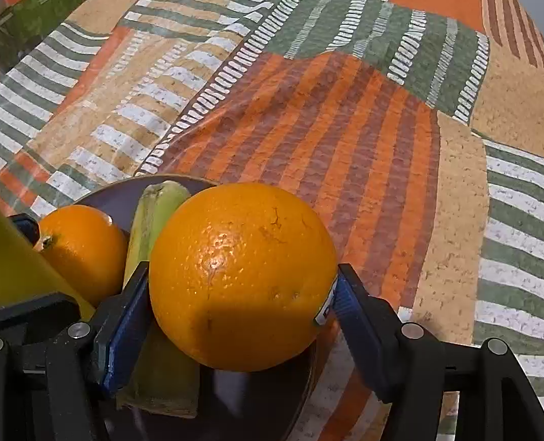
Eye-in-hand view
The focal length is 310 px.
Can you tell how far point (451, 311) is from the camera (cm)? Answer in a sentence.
Judging by eye, point (451, 311) is 13.0 cm from the camera.
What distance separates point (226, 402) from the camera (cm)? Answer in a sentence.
The depth of point (226, 402) is 12.0 cm.
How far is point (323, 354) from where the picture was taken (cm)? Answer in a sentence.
The camera is separated from point (323, 354) by 13.0 cm.
